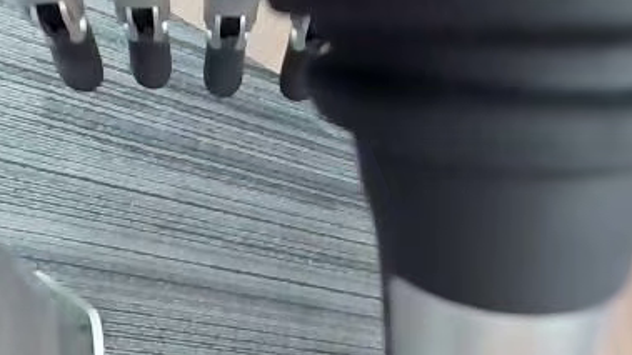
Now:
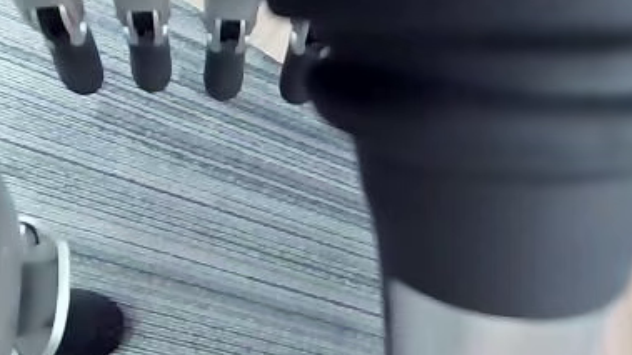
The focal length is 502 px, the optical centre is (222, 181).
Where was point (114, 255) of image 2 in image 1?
[73, 257]
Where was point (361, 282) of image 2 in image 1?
[323, 261]
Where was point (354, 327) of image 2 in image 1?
[319, 305]
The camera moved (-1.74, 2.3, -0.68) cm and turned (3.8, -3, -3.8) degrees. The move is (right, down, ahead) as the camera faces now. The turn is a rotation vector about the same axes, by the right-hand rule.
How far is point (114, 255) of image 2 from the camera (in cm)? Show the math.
Same point in image 1: (73, 257)
Lens distortion: small
Without the rotation = (73, 257) rotated by (-3.8, 3, 3.8) degrees = (94, 281)
Parallax in y = 281 - 255 = 26 px
Pixels from centre = 281 - 181 = 100 px
Depth = (focal length · move down - pixels from centre · move ahead) / parallax = (502 · 2.3 - 100 · (-0.68)) / 26 = (1154.6 - (-68)) / 26 = 1222.6 / 26 = 47.0 cm
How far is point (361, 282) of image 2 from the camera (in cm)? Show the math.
Same point in image 1: (323, 261)
Lens distortion: small
Without the rotation = (323, 261) rotated by (-3.8, 3, 3.8) degrees = (345, 304)
Parallax in y = 304 - 282 = 22 px
Pixels from centre = 304 - 181 = 123 px
Depth = (focal length · move down - pixels from centre · move ahead) / parallax = (502 · 2.3 - 123 · (-0.68)) / 22 = (1154.6 - (-83.64)) / 22 = 1238.24 / 22 = 56.3 cm
